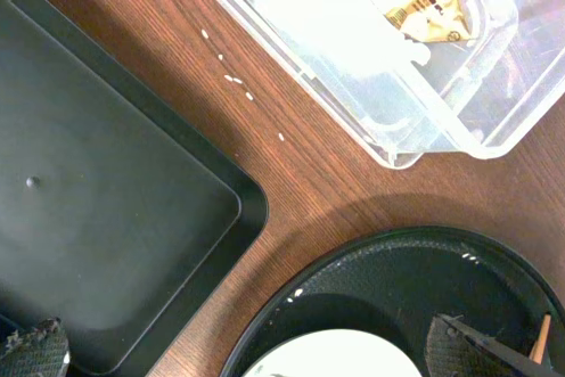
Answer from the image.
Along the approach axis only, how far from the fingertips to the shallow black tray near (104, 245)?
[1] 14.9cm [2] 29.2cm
1
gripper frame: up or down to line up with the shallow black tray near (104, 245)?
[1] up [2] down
2
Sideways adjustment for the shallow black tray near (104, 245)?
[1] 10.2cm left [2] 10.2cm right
1
